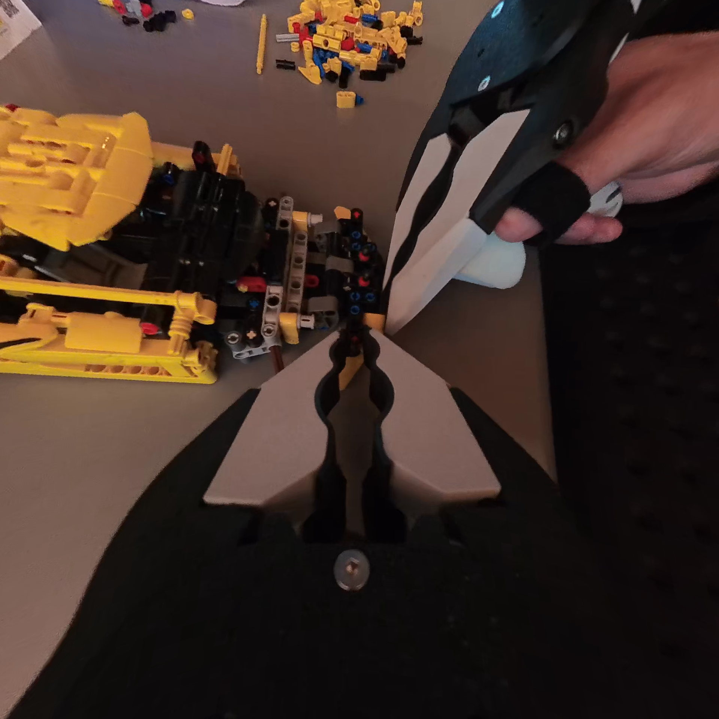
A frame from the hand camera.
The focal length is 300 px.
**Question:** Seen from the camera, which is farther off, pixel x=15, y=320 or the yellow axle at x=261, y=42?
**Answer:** The yellow axle at x=261, y=42

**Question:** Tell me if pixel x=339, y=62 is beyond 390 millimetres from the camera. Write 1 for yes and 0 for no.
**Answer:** 0

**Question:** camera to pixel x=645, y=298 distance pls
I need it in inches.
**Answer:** 7.0 inches

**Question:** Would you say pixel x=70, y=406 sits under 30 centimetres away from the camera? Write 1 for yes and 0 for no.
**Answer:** 1

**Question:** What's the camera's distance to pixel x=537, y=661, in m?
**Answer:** 0.041 metres

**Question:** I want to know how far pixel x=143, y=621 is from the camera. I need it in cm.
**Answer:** 4.4 centimetres

